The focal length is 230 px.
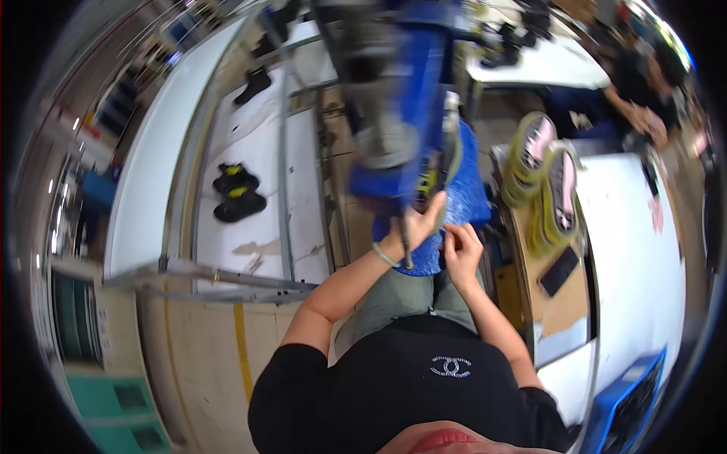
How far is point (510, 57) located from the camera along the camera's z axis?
71.5 centimetres

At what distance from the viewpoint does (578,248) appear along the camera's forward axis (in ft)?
1.566

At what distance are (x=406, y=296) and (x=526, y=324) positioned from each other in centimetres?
37.7

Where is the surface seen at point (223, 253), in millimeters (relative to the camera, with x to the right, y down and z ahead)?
(-515, 136, 707)

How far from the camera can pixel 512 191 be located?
529 millimetres

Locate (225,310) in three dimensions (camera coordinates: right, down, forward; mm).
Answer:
(-1008, 677, 1318)

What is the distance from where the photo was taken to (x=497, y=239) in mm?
1110

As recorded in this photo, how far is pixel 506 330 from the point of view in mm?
335

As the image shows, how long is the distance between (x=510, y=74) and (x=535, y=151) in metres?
0.541

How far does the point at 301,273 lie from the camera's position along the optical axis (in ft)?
3.425

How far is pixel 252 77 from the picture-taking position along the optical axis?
0.921 metres

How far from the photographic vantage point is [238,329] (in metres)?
1.347

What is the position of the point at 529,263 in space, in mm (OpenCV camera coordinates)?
(445, 133, 518)

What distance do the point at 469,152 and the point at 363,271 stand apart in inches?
14.92

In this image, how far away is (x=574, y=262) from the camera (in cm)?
46.1
